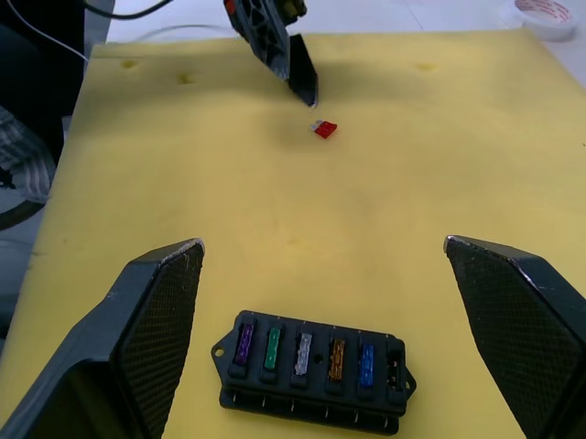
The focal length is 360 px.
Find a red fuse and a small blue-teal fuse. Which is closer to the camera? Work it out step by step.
Red fuse: pixel (322, 128), depth ≈ 32.0 cm
Small blue-teal fuse: pixel (367, 358), depth ≈ 18.3 cm
Comparison: 18.3 < 32.0
Answer: small blue-teal fuse
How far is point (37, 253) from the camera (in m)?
0.233
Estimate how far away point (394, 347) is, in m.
0.188
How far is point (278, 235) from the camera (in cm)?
25.5
